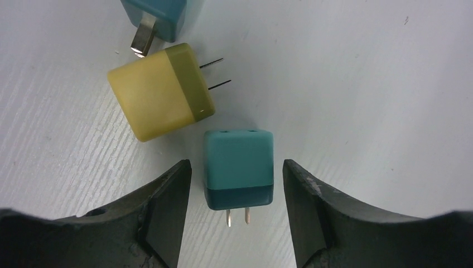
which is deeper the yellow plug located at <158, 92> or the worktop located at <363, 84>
Looks like the worktop.

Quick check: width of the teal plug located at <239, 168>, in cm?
Looks like 4.1 cm.

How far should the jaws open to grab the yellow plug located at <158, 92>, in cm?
Maybe 4.4 cm.

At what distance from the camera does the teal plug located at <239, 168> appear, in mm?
Approximately 138 mm.

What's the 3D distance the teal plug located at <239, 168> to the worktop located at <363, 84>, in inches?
Estimated: 4.7 in.

